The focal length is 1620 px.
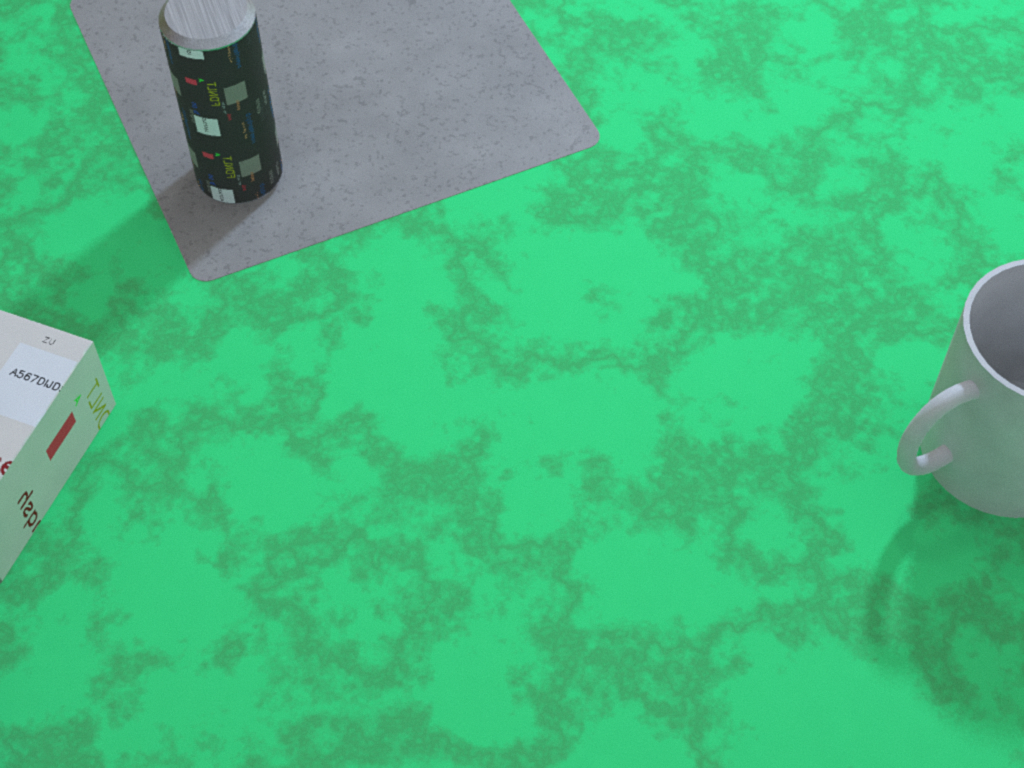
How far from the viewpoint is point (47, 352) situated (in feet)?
2.77

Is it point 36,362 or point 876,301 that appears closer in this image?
point 36,362

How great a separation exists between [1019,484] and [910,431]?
74 millimetres

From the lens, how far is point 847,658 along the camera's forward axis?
2.662ft

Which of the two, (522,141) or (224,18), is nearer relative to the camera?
(224,18)

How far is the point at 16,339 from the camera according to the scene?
0.85m

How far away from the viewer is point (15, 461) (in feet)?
2.66

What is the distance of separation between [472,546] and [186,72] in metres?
0.30

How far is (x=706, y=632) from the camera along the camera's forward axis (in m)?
0.82

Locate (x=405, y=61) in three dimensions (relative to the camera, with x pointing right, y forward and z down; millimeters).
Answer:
(-69, 1050, -209)

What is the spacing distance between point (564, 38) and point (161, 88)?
0.862ft

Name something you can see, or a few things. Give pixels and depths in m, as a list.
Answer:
- can [223,96]: 0.902 m

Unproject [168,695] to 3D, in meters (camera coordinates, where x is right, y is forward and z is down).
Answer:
(-0.170, 0.801, 0.154)

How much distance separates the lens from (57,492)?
34.02 inches

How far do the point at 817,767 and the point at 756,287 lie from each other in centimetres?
29.2

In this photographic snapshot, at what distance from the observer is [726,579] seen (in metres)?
0.84

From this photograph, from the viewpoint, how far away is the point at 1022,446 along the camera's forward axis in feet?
2.64

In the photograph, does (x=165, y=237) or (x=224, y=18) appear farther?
(x=165, y=237)
